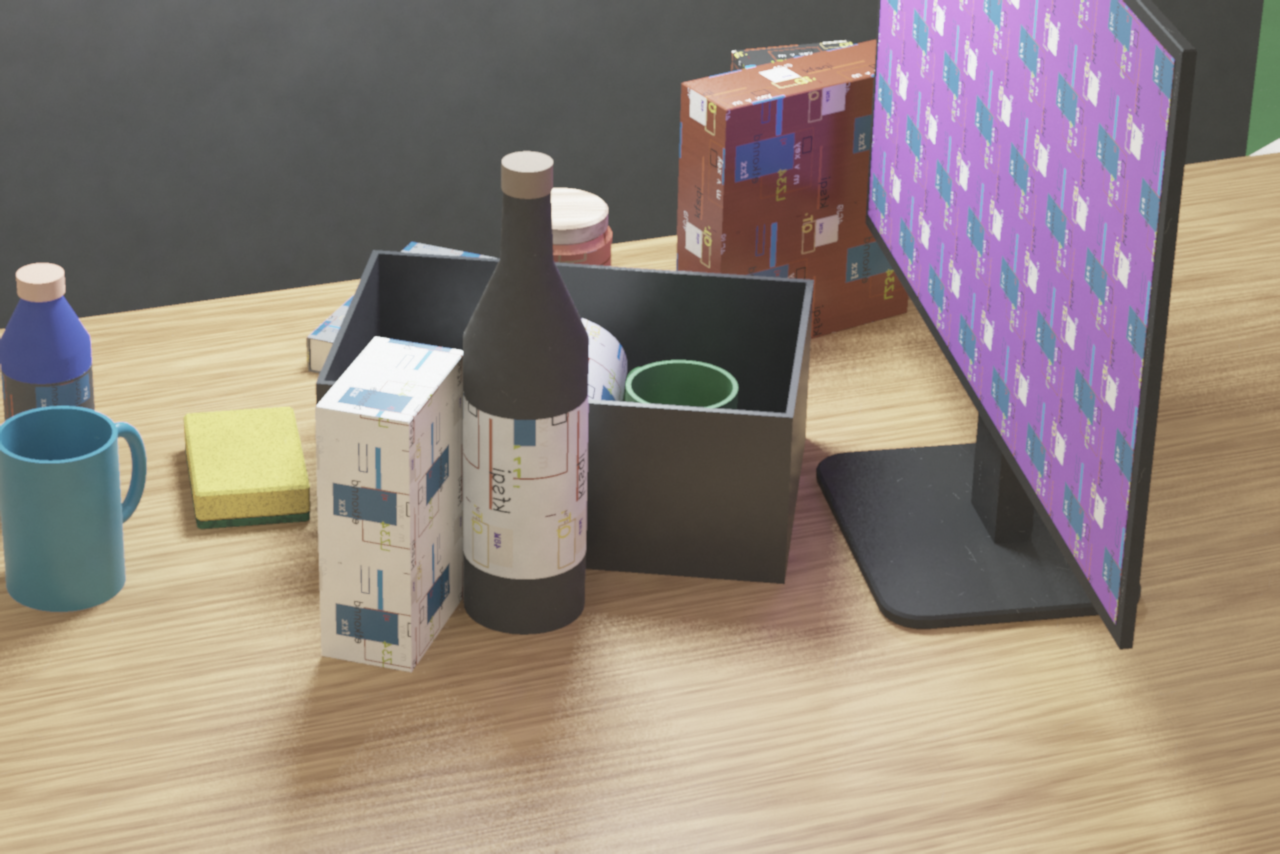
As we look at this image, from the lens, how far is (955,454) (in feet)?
7.41

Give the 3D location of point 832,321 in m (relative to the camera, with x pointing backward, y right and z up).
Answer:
(-2.434, 0.140, 0.077)

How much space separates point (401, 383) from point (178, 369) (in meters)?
0.43

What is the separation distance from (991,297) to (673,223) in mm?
870

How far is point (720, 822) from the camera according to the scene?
6.188 feet

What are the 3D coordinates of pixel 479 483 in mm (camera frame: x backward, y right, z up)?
(-2022, -97, -34)

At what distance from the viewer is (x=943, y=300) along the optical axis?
2.19m

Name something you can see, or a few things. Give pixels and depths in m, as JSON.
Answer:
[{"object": "bottle", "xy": [525, 425], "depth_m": 1.991}, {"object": "box", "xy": [390, 503], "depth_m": 1.967}]

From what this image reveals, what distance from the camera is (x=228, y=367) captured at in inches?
93.33

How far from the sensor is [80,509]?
2042 millimetres

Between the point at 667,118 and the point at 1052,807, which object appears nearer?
the point at 1052,807

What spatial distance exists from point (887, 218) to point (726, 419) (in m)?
0.31

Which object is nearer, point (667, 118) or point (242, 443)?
point (242, 443)

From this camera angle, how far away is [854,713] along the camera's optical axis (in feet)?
6.53

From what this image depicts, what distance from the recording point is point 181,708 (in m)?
1.98

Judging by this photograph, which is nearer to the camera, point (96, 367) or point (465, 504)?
point (465, 504)

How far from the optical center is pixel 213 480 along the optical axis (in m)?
2.17

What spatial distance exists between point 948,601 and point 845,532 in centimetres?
10.7
